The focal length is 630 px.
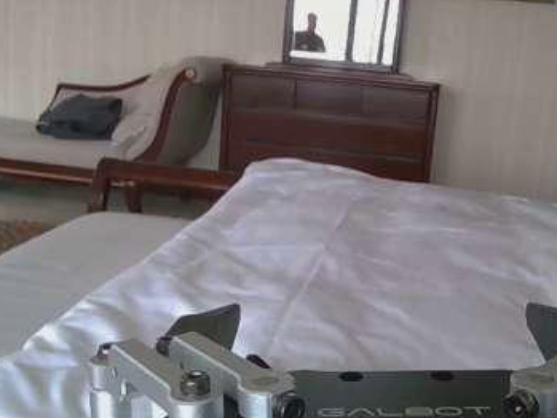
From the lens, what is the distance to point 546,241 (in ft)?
4.130

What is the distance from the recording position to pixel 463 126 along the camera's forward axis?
365.4cm

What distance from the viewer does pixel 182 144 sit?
3.487m

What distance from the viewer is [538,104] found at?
3.535 metres

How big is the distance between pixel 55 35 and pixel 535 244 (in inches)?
141.87

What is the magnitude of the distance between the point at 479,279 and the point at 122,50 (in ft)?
11.221

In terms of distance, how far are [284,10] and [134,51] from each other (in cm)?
98.5

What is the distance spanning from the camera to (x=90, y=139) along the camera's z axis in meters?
3.514

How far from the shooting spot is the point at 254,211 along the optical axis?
1.374 metres

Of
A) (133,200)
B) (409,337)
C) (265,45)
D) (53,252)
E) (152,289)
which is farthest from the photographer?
(265,45)

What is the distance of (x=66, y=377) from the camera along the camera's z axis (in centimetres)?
67.2

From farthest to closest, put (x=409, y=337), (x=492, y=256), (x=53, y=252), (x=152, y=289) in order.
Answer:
(x=53, y=252) > (x=492, y=256) > (x=152, y=289) > (x=409, y=337)

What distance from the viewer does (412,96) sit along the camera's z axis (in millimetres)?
3212

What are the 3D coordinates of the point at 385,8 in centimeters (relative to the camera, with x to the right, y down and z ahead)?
(62.3, -116.9, 356.4)

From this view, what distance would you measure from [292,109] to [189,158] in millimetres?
761

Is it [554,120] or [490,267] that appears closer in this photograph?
[490,267]

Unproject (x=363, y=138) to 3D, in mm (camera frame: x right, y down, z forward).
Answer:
(453, -379, 3313)

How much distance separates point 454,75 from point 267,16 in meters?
1.173

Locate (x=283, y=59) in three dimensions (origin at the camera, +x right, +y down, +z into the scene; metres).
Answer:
(0.032, -0.892, 3.731)

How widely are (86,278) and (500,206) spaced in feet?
3.364

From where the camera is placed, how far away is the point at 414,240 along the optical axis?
1224mm

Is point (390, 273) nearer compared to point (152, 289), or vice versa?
point (152, 289)

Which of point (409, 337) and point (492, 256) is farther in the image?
point (492, 256)
